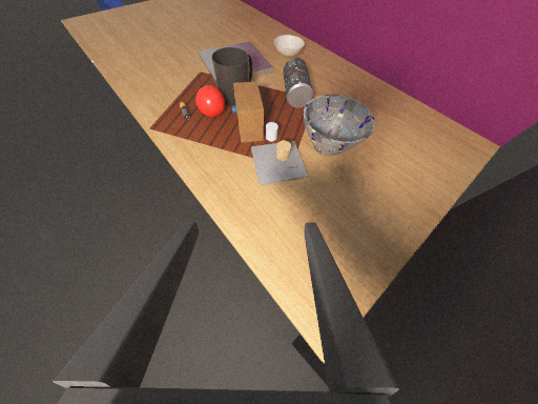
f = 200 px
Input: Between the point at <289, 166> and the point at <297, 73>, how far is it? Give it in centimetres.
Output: Approx. 25.2 cm.
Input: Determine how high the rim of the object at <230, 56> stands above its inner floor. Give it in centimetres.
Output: Approx. 9.7 cm.
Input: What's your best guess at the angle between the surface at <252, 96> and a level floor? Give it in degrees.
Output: Approx. 0 degrees.
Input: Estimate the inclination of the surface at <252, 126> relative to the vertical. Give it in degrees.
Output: Approx. 0 degrees.
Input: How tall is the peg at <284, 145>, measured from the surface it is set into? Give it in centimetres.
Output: Approx. 2.9 cm.
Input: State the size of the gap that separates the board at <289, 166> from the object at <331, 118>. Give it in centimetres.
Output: Approx. 3.2 cm.
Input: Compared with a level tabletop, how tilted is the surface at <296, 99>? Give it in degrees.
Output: Approx. 90 degrees.
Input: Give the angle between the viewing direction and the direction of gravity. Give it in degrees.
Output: Approx. 28 degrees.
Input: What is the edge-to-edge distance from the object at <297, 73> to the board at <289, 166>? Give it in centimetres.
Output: Approx. 12.1 cm.
